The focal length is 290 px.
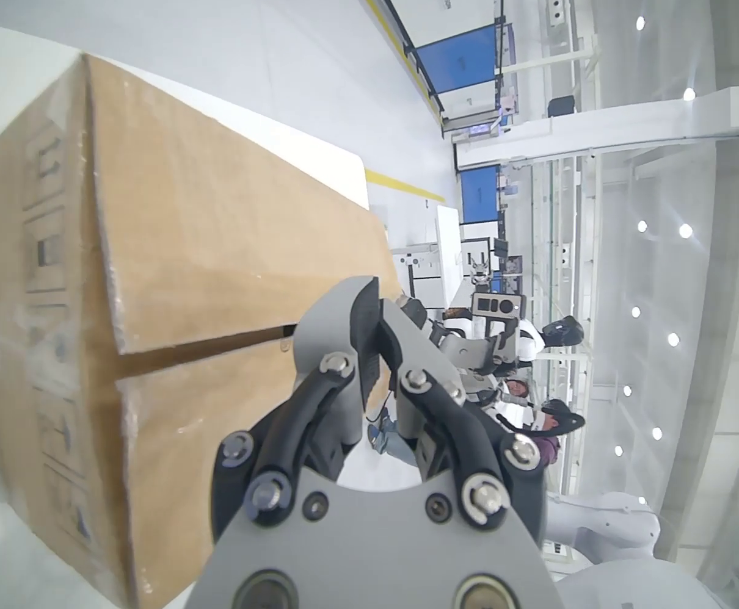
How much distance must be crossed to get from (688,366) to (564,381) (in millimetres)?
2170

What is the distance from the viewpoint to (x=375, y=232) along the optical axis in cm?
34.7

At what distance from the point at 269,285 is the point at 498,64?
494.3 centimetres

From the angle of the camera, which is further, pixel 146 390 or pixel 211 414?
pixel 211 414

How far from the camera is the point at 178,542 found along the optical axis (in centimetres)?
12.4

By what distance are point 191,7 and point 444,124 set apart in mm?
5137

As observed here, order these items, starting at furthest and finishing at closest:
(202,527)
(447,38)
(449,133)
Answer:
(449,133) → (447,38) → (202,527)

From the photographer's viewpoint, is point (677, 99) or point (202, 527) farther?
point (677, 99)

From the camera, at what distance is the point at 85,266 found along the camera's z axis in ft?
0.347

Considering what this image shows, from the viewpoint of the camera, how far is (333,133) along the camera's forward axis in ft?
6.113

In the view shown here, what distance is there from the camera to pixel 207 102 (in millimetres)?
326

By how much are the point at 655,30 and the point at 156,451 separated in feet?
20.631

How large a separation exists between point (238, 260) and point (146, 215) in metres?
0.046

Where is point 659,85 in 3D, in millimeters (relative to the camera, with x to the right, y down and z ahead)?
(4011, -3038, 3457)

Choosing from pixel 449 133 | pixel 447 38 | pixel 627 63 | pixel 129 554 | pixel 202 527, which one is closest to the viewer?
pixel 129 554

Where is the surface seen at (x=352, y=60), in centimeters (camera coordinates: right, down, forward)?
(-13.3, -183.1, 209.7)

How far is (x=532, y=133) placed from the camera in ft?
15.575

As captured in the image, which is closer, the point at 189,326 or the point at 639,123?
the point at 189,326

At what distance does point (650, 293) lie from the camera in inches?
184.28

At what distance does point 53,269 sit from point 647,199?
673.0cm

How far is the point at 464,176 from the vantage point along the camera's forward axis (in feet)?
19.994

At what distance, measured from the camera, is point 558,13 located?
153.36 inches

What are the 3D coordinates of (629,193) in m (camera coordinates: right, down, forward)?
(4.555, -1.955, 4.753)
